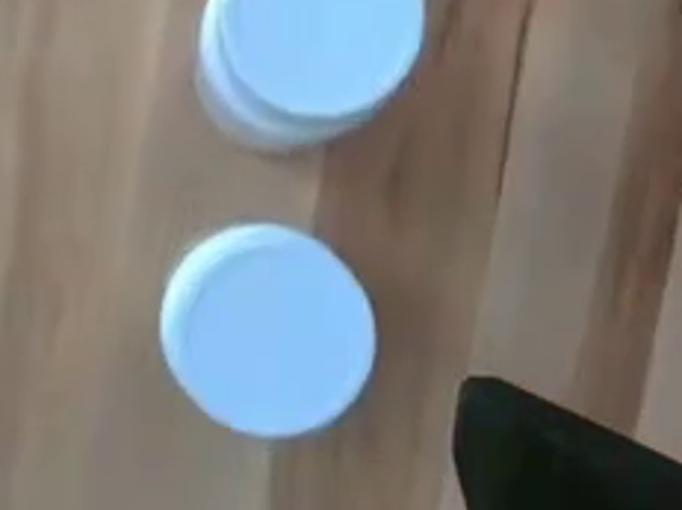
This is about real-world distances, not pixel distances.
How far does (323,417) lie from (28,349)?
0.313 feet

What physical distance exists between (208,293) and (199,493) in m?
0.090

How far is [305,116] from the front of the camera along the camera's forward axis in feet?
0.553

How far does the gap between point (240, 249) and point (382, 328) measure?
3.30 inches

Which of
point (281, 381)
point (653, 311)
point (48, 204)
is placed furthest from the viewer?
point (653, 311)

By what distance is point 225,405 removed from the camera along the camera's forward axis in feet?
0.550

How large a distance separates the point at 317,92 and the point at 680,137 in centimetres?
12.2

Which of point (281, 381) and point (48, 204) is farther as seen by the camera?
point (48, 204)

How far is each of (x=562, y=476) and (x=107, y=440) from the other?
0.541 feet

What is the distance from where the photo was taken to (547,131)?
0.249 meters

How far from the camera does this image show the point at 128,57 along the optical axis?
23.1 centimetres

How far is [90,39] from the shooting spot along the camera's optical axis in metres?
0.230

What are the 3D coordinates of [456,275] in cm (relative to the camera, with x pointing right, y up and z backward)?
(2.7, -0.5, -24.7)

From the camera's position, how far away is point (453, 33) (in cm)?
24.4

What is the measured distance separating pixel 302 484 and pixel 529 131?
0.341 ft

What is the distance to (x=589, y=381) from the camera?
25.3 centimetres

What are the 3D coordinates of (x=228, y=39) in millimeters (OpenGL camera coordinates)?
(-20, 37, -165)

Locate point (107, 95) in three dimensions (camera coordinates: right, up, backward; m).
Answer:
(-0.058, 0.040, -0.231)

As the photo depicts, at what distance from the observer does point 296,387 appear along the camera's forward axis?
0.169 meters

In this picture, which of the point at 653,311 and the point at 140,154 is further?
the point at 653,311

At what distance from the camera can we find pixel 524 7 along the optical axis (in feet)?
0.811

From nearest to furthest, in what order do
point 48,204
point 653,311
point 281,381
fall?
point 281,381, point 48,204, point 653,311

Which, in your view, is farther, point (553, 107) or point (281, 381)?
point (553, 107)
